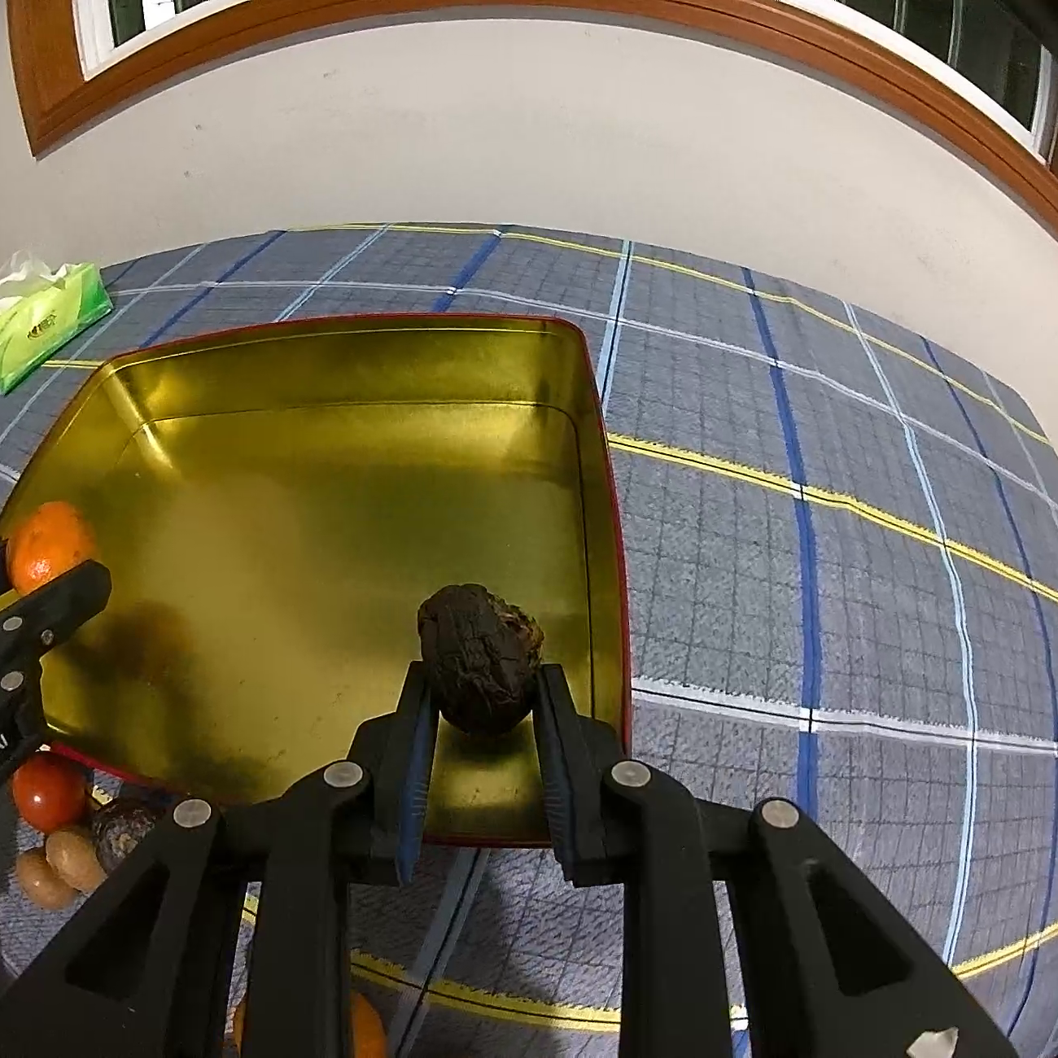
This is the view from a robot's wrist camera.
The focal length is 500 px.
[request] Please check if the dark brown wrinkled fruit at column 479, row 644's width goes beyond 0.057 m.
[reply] no
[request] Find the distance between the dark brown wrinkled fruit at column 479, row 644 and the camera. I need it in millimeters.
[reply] about 109 mm
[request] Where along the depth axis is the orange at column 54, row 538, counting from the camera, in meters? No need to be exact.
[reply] about 0.12 m
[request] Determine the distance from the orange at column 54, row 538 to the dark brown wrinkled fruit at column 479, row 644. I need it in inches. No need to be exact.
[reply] about 6 in
